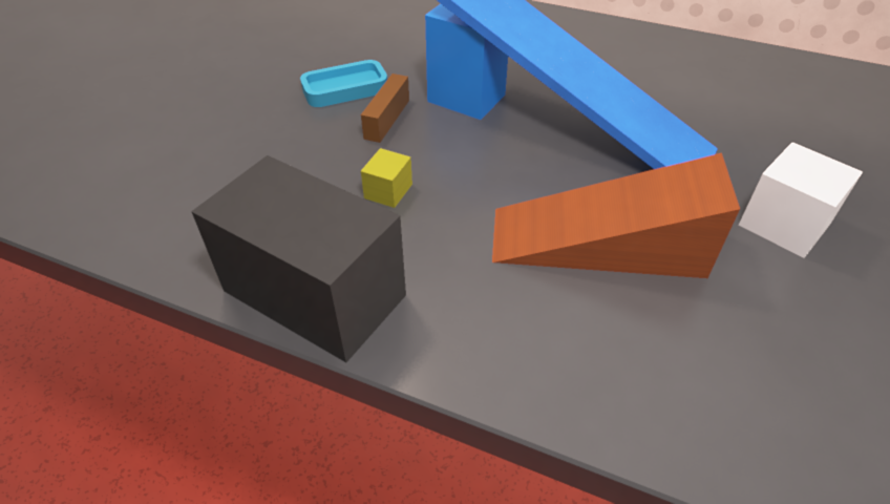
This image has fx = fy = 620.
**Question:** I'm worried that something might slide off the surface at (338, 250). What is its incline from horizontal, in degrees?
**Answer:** approx. 0°

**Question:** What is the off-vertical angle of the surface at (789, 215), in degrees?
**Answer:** approx. 0°

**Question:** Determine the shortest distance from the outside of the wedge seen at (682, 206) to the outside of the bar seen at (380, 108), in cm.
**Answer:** approx. 12.4 cm

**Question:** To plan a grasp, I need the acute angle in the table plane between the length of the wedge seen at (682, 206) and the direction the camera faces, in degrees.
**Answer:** approx. 84°

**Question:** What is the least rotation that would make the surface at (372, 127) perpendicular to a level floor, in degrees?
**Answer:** approx. 0°

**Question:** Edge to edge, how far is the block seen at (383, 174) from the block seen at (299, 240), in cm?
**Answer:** approx. 6.0 cm

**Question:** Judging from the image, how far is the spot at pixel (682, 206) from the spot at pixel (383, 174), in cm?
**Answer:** approx. 20.5 cm

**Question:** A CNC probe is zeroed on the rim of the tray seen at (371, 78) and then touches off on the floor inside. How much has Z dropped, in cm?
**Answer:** approx. 0.8 cm

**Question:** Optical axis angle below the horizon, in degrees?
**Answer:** approx. 47°

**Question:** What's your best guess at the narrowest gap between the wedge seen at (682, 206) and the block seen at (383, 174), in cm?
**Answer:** approx. 6.9 cm

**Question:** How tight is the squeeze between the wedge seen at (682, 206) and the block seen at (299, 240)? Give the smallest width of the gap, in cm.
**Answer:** approx. 6.5 cm

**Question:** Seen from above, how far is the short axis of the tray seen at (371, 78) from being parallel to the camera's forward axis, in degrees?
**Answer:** approx. 22°

